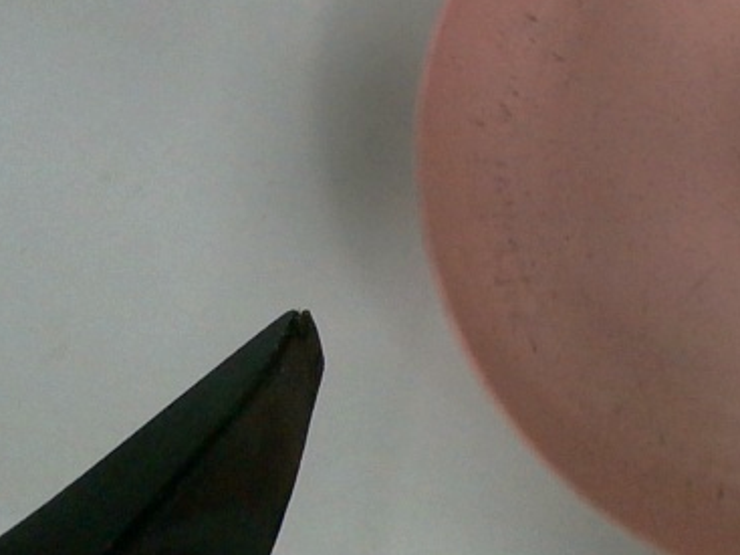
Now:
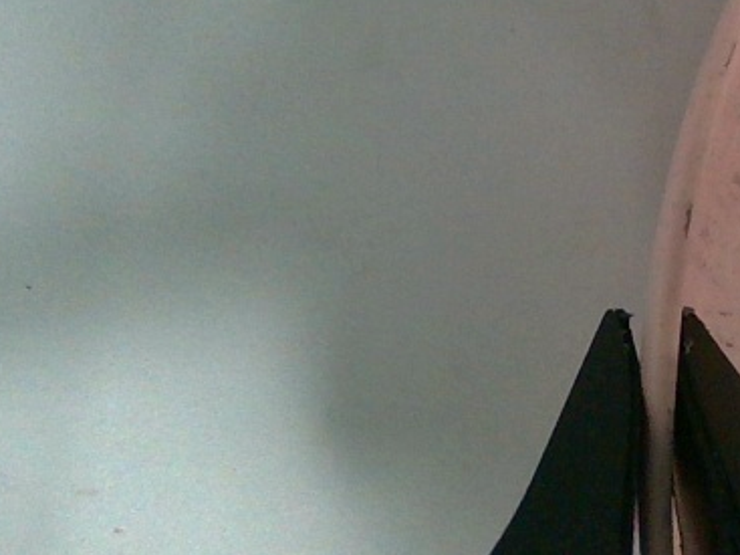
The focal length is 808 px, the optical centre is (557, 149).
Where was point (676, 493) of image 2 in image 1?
on the gripper
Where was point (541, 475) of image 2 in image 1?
on the gripper
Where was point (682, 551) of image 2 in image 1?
on the gripper
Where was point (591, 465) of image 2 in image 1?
on the gripper
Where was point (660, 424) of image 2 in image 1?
on the gripper
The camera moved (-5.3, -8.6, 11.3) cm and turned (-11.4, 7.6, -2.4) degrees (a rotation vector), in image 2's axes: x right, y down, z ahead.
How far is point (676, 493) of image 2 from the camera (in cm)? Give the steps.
Same point in image 1: it moves with the camera, so can't triangulate
Depth by eye ≈ 8.7 cm
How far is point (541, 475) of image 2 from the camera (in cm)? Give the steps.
Same point in image 1: it moves with the camera, so can't triangulate
Depth by eye ≈ 7.2 cm
